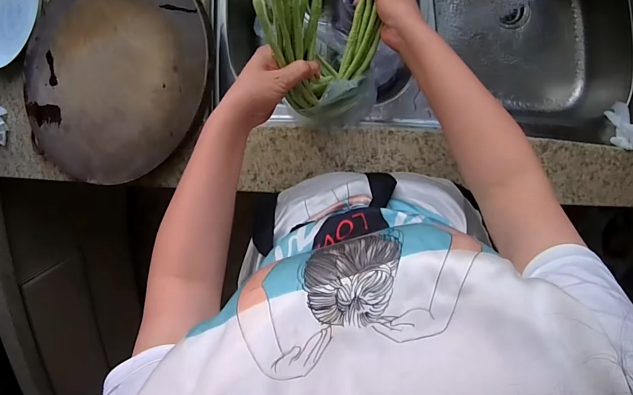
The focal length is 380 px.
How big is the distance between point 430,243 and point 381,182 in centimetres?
19.9

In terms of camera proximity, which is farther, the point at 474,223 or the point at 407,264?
the point at 474,223

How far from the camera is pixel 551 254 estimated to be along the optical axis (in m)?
0.238

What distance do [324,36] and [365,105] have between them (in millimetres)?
200

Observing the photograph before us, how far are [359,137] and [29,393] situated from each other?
111.3 centimetres

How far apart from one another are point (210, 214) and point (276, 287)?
0.595ft

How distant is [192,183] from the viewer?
389 mm

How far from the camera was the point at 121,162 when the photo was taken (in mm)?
532

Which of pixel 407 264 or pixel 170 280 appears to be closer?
pixel 407 264

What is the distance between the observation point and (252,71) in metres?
0.398

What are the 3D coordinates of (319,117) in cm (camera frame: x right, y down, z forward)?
(0.5, -11.1, 52.9)

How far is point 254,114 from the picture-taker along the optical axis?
1.333 feet

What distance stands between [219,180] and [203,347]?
21.5 cm

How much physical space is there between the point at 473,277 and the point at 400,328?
0.053 m

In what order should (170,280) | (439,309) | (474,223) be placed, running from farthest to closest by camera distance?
(474,223)
(170,280)
(439,309)

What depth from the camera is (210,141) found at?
0.394 m

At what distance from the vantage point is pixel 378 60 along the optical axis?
0.592 meters

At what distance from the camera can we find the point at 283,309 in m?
0.228

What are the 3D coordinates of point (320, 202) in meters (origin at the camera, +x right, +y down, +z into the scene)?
(0.005, 0.005, 0.426)

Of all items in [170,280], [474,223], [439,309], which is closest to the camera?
[439,309]

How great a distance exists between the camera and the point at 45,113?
0.524 metres

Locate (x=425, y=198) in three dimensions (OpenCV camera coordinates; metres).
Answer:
(0.123, 0.002, 0.417)

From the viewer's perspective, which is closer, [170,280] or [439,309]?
[439,309]
